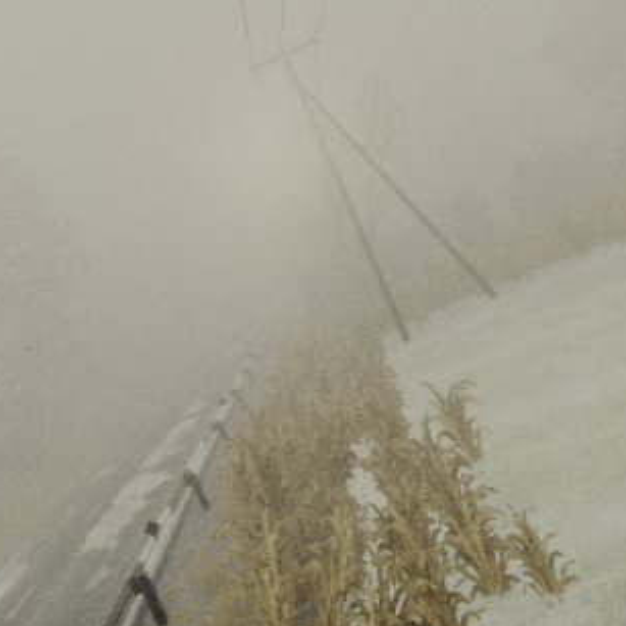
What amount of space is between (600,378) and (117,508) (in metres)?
13.8

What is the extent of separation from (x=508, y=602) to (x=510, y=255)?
18.5 m

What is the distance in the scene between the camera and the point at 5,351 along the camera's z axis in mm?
32266

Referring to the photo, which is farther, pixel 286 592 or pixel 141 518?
pixel 141 518

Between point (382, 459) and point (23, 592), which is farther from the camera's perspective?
point (23, 592)

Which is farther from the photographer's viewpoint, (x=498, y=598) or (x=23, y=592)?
(x=23, y=592)

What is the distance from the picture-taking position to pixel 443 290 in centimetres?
2782

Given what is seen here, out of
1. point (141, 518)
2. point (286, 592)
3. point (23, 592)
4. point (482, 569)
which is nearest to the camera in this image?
point (482, 569)

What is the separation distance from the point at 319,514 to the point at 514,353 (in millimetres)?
8849

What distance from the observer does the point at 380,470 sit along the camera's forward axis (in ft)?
39.2

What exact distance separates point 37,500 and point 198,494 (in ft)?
52.6

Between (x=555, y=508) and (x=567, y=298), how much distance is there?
11.7 m

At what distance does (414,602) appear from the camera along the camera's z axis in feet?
25.3

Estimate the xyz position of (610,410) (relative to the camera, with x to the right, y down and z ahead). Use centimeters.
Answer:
(552, 170, 1277)

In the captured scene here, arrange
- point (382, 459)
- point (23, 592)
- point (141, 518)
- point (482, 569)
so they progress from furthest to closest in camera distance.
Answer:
point (141, 518), point (23, 592), point (382, 459), point (482, 569)

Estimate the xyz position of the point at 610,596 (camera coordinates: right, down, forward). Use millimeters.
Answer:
(3446, 3196, 8333)

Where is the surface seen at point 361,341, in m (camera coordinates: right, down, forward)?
(1.85, 0.90, 26.05)
